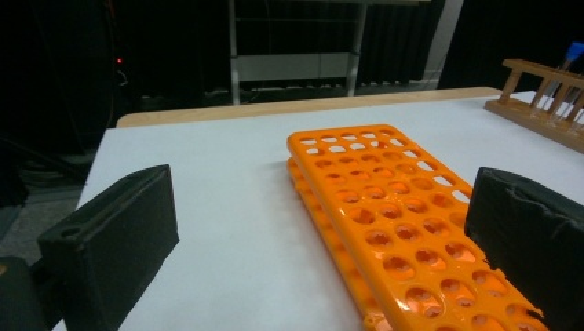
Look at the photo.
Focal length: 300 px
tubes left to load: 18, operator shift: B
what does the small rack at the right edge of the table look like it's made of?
It looks like it's made of wood.

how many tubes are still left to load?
18 tubes

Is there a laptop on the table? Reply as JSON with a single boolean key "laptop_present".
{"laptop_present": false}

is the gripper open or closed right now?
The gripper is open.

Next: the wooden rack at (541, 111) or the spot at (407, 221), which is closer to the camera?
the spot at (407, 221)

